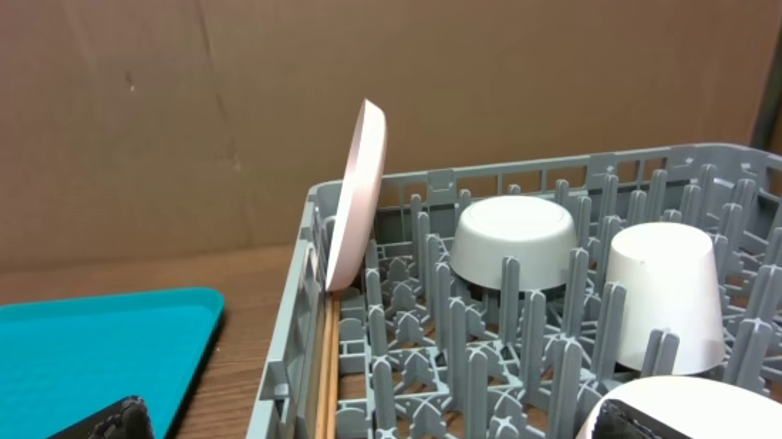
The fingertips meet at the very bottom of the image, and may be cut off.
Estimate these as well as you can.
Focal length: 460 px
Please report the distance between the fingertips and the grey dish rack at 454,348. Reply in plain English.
Around 23.0 centimeters to the grey dish rack at 454,348.
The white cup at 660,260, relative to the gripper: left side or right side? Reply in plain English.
Should be right.
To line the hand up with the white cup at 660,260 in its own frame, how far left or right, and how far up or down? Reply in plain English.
The alignment correction needed for the white cup at 660,260 in the gripper's frame is 17.7 centimeters to the right and 4.9 centimeters down.
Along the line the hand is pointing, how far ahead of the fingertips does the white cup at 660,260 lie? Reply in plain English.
Something like 18.3 centimeters.
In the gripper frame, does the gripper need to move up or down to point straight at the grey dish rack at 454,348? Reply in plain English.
In the end effector's frame, pointing straight at the grey dish rack at 454,348 requires the gripper to move down.
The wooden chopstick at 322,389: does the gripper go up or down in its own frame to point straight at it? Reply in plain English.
For pointing at the wooden chopstick at 322,389, the required vertical shift in the gripper's own frame is down.
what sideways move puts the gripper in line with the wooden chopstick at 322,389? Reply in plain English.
Looks like 3.4 centimeters to the left.
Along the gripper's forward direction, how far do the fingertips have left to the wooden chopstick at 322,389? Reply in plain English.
Close to 17.9 centimeters.
